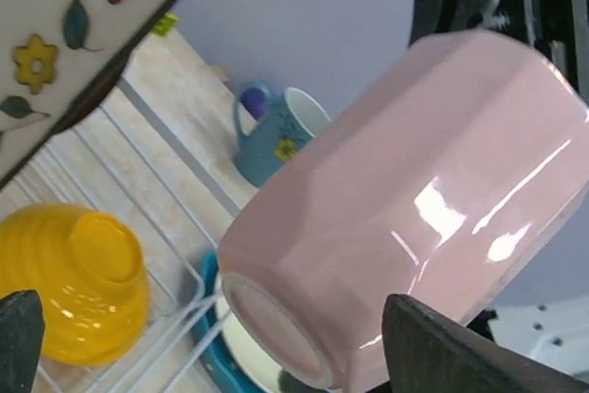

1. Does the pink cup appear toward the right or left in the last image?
right
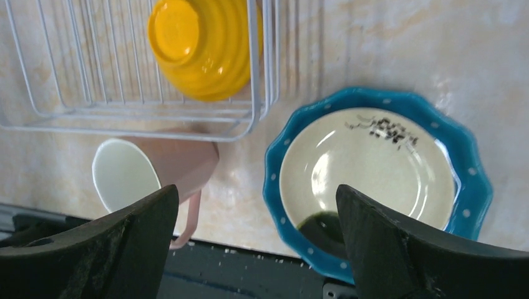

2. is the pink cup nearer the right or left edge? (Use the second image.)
left
